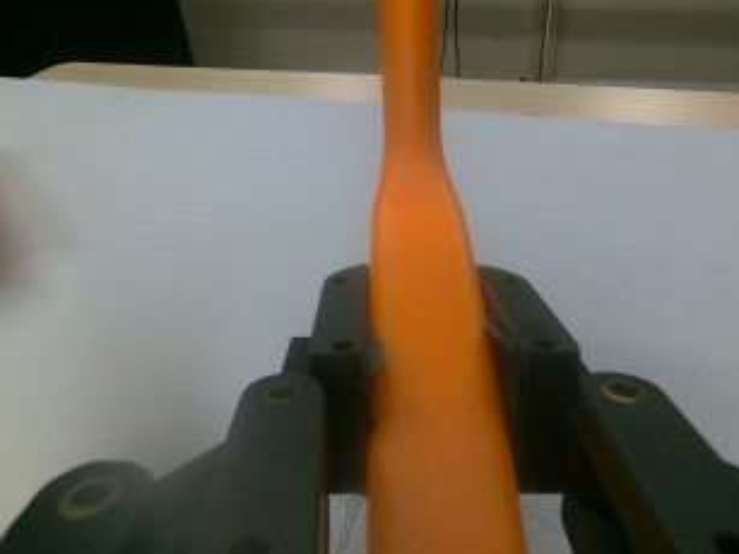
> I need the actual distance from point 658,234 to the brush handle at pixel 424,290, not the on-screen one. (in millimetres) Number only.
190
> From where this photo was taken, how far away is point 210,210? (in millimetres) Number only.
298
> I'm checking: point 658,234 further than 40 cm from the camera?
No.
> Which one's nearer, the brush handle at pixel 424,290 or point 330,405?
point 330,405
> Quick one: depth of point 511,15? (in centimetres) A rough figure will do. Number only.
130
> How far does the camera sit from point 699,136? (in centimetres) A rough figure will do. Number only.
30
